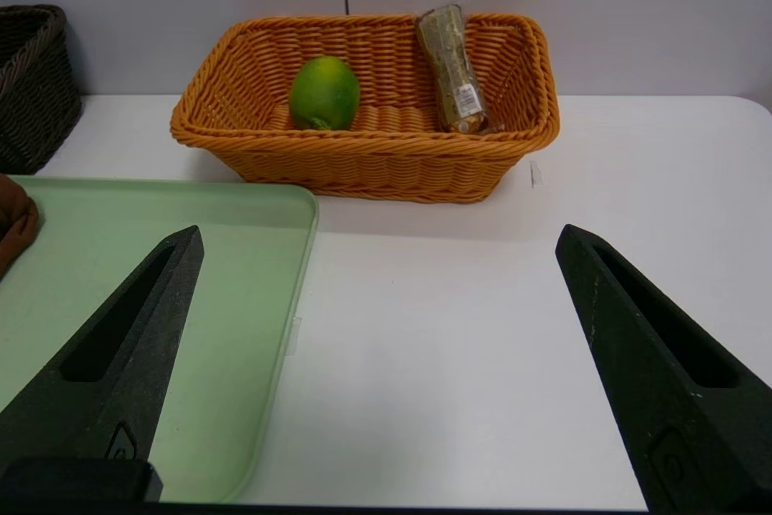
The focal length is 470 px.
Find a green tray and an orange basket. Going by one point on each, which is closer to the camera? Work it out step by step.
Green tray: at (110, 219), depth ≈ 43.2 cm
Orange basket: at (396, 159), depth ≈ 35.3 cm
Compare the depths: 35.3 < 43.2
Closer: orange basket
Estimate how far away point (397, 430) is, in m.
0.285
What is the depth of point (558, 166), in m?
0.425
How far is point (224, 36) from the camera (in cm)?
44.9
